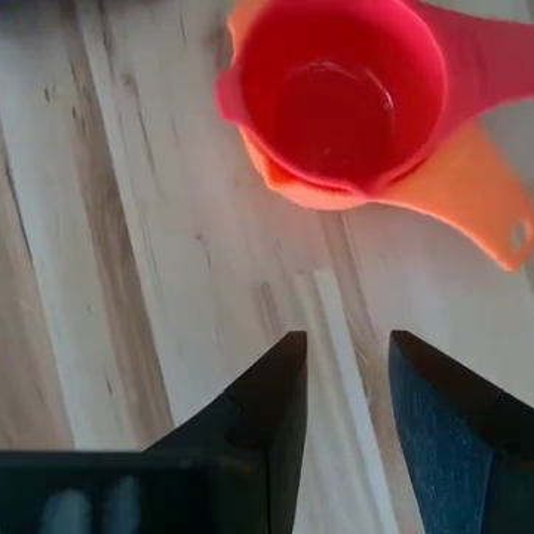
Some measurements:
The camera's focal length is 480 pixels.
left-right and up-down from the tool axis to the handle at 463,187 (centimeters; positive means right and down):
(5, -2)
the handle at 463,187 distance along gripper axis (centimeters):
9
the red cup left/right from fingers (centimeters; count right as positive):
1
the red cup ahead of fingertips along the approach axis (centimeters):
14
